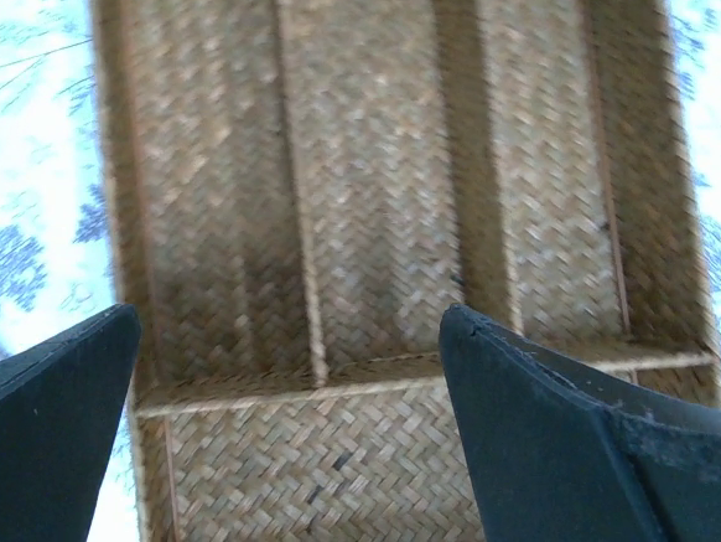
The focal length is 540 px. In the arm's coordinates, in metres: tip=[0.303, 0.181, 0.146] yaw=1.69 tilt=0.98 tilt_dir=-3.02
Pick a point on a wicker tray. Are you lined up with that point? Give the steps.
Wicker tray: at (394, 148)
Spot straight below the gripper: (292, 311)
Gap right in the picture ≈ 0.056 m
Gap up in the picture ≈ 0.088 m
Picture right, in the arm's axes = (cos(yaw), sin(yaw)) = (cos(1.69), sin(1.69)) = (-0.119, 0.993)
Picture up, in the arm's axes = (-sin(yaw), cos(yaw)) = (-0.993, -0.119)
Move = gap right * picture right + gap up * picture up = 0.056 * (-0.119, 0.993) + 0.088 * (-0.993, -0.119) = (-0.094, 0.045) m
New position = tip + move = (0.303, 0.181) + (-0.094, 0.045) = (0.209, 0.226) m
Distance to move = sqrt((-0.094)^2 + 0.045^2) = 0.104 m
Lined up (within 0.02 m)? 0.104 >= 0.02, so no
